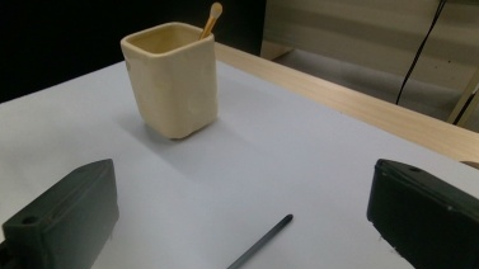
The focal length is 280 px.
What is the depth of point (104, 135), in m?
0.354
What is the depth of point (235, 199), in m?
0.263
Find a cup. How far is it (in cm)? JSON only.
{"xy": [173, 79], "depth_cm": 27.8}
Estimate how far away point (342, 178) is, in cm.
27.4
